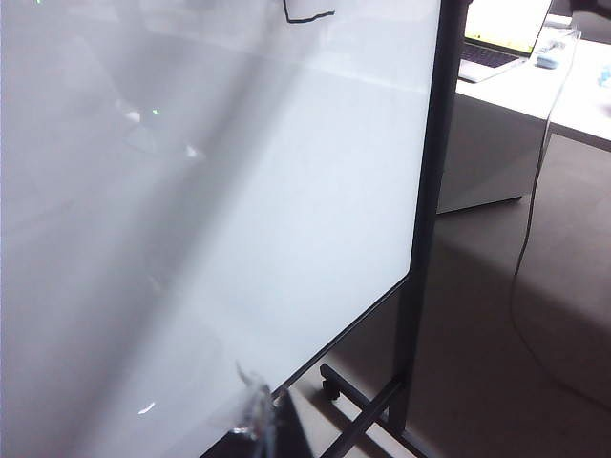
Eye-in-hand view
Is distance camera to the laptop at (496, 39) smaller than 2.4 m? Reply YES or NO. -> YES
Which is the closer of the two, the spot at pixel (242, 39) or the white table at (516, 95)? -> the spot at pixel (242, 39)
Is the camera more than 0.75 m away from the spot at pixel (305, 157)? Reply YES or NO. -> NO
